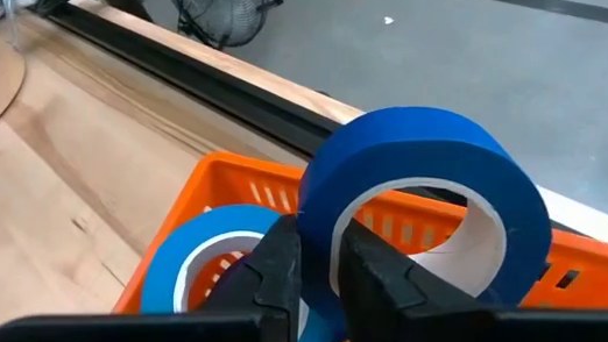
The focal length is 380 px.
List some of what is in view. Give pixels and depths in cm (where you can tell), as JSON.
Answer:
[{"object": "orange basket", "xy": [255, 189], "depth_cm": 14.7}, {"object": "blue tape roll", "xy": [424, 194]}]

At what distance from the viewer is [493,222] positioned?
95 millimetres

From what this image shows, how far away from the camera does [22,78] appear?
29.4cm

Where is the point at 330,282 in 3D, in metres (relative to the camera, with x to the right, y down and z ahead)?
(0.007, 0.029, 0.100)

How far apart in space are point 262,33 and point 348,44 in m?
0.381

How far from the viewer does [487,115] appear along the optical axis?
113.3cm

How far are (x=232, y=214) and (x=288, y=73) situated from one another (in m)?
1.325

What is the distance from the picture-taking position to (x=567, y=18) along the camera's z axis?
1260 millimetres

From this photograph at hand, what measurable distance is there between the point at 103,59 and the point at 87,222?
14.2 cm

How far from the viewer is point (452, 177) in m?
0.091

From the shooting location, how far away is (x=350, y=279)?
8.5 centimetres

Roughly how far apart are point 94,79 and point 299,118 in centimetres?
17.3

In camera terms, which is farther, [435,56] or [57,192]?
[435,56]

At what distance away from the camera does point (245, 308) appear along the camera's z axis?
2.32 inches

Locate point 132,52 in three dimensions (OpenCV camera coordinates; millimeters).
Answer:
(-127, -87, 272)

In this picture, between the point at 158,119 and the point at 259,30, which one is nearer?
the point at 158,119

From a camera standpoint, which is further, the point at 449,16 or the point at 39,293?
the point at 449,16

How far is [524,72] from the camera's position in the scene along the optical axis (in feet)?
3.885
